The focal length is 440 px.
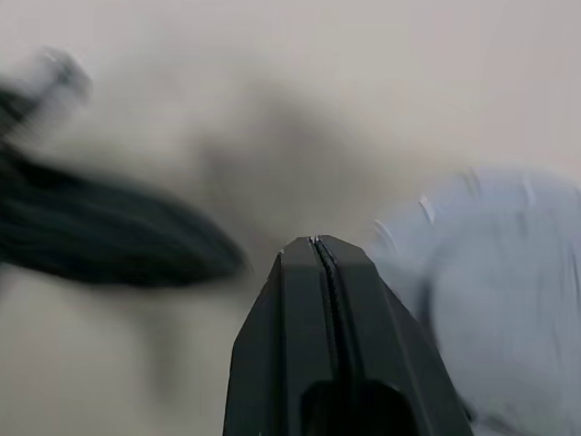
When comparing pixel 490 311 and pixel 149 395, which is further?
pixel 149 395

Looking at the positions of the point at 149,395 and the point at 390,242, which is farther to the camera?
the point at 149,395

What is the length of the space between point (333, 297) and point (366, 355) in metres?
0.013

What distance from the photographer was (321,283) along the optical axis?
7.4cm

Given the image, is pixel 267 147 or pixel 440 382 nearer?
pixel 440 382

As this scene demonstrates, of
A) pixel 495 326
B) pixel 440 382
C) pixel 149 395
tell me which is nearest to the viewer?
pixel 440 382

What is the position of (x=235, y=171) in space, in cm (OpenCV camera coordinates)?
(-2.6, -2.2, 20.5)

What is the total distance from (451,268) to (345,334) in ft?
0.153

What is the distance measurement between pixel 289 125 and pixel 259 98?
26 mm

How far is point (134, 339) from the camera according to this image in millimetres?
163

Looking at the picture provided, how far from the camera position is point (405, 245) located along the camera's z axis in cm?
10.6

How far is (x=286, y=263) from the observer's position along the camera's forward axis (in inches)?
3.09

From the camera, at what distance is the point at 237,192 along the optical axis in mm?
198

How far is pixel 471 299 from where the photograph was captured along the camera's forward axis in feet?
0.314

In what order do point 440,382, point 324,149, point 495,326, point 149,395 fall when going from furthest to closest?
point 324,149 → point 149,395 → point 495,326 → point 440,382

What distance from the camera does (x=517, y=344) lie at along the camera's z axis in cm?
8.9

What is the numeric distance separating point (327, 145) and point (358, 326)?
0.496 ft

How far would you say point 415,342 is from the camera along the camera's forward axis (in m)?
0.067

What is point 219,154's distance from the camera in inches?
8.31

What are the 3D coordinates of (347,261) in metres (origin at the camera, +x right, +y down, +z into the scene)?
(0.010, 0.008, 0.078)

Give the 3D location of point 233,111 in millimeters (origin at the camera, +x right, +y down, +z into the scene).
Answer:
(-30, -56, 225)

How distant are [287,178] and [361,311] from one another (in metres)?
0.137
